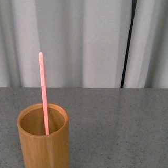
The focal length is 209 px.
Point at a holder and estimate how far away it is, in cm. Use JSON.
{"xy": [43, 148], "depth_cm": 30.8}
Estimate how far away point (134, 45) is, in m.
0.579
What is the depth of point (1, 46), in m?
0.606
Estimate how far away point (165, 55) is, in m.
0.606
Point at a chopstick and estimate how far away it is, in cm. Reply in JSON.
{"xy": [43, 90], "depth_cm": 34.8}
